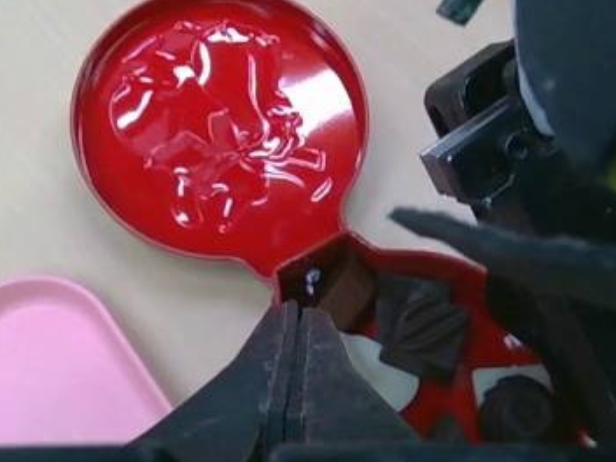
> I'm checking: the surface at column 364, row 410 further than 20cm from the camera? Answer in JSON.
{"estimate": false}
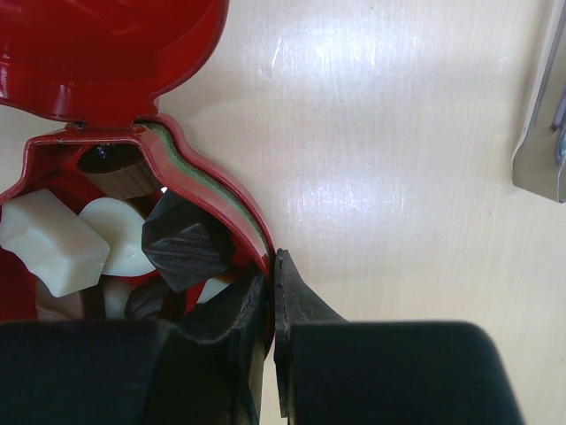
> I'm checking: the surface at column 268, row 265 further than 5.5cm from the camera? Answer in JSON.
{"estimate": true}
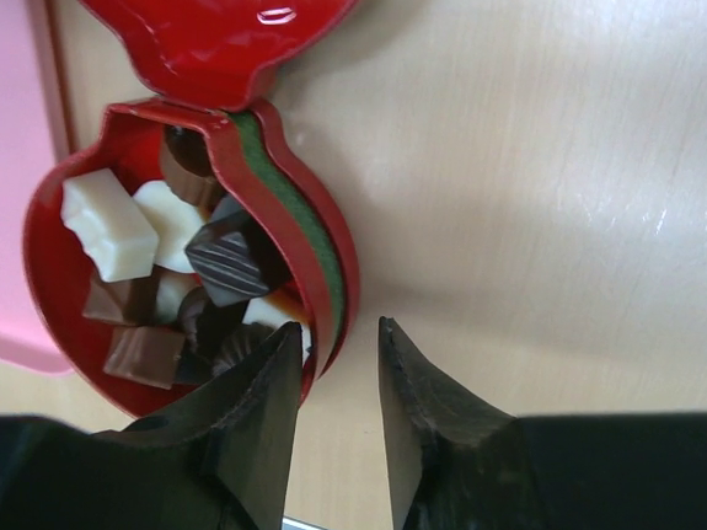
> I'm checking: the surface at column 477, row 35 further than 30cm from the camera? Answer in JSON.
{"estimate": false}
